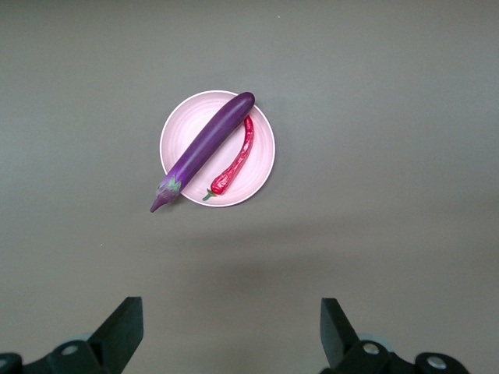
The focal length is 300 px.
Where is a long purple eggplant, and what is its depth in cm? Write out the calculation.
Location: (228, 118)
Edge pixels: (150, 208), (250, 93)
Size in pixels = √((250 − 150)² + (208 − 93)²) = 152 px
Real size ≈ 24.6 cm
Depth = focal length × real size / size in pixels = 300 × 24.6 / 152 = 48.6 cm
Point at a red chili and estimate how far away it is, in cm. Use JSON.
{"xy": [221, 183], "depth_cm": 51.8}
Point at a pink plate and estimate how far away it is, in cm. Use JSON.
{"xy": [192, 113], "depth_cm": 52.3}
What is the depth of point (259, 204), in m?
0.545
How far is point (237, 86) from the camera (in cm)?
52.5
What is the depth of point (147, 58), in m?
0.524
